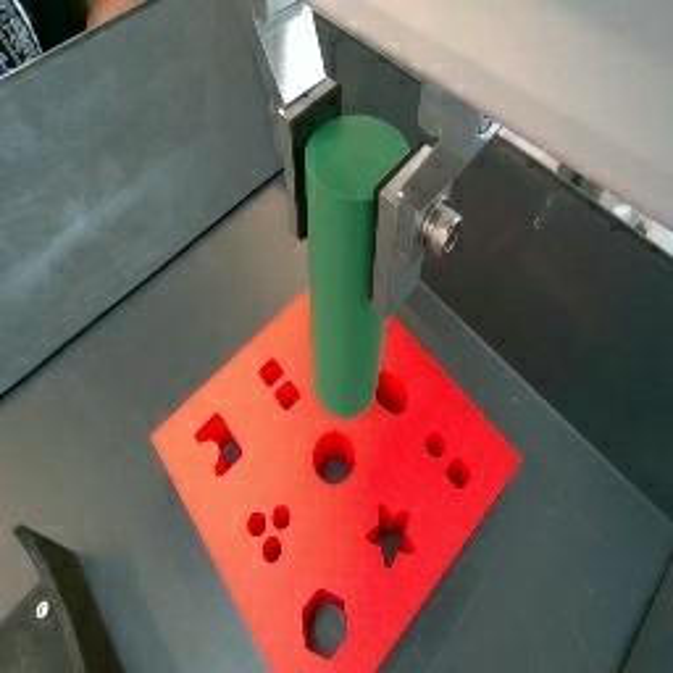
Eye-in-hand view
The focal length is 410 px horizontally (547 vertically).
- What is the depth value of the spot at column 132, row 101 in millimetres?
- About 479 mm
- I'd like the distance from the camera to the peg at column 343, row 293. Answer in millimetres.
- About 137 mm
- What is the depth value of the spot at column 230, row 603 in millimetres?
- About 350 mm
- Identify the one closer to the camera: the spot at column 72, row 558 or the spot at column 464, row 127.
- The spot at column 464, row 127
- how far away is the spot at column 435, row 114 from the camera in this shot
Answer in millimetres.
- About 105 mm
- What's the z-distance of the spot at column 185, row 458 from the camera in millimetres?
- About 352 mm
